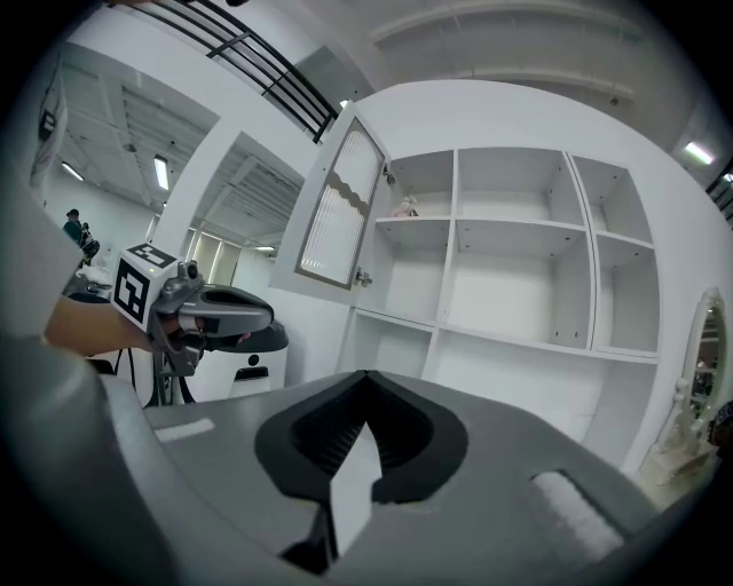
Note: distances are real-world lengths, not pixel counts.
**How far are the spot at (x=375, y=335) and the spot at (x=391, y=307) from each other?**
My estimate is 14.2 cm.

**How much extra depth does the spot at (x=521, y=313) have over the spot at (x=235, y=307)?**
Looks like 32.2 cm.

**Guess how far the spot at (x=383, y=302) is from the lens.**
Approximately 73.6 cm.

